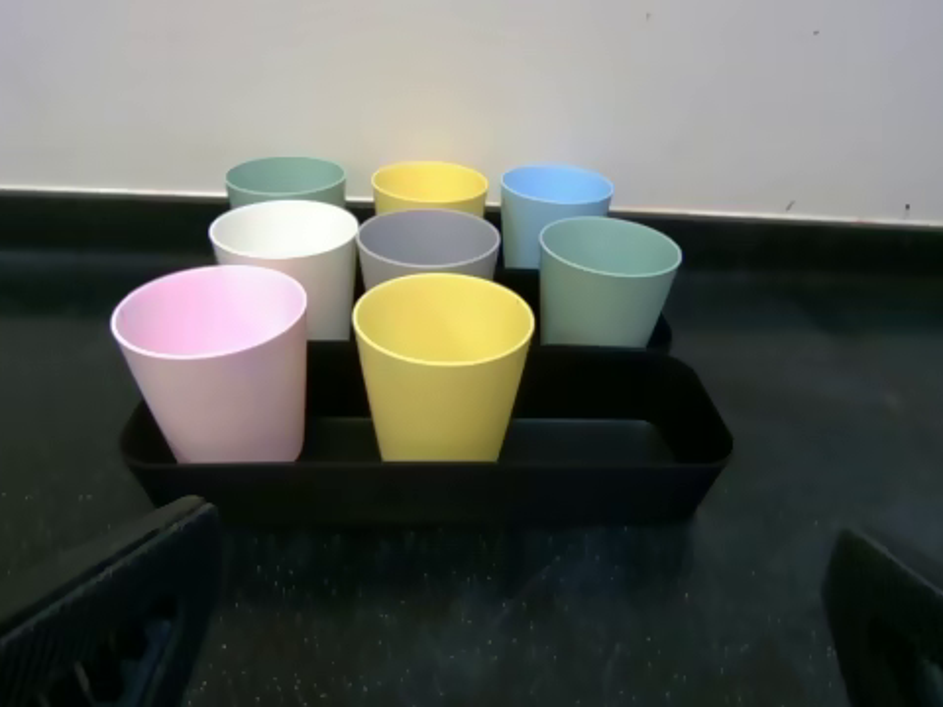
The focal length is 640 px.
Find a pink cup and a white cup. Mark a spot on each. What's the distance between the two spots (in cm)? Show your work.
Pink cup: pixel (211, 323), depth ~ 27.9 cm
White cup: pixel (289, 236), depth ~ 36.0 cm
Offset in the image plane ~ 5.4 cm
Depth offset = 36.0 - 27.9 = 8.1 cm
Distance = sqrt(offset in the image plane**2 + depth offset**2) = sqrt(5.4**2 + 8.1**2) = 9.7 cm
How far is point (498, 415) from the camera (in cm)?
26.1
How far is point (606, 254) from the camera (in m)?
0.364
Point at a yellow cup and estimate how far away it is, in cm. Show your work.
Location: (446, 325)
Edges: (443, 273), (443, 458)
Apparent size = 458 - 273 = 185 px
True size ~ 8.3 cm
Depth = focal length * true size / apparent size = 640 * 8.3 / 185 = 28.7 cm
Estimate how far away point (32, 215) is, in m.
0.467
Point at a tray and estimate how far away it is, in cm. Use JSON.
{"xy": [580, 444], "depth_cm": 33.5}
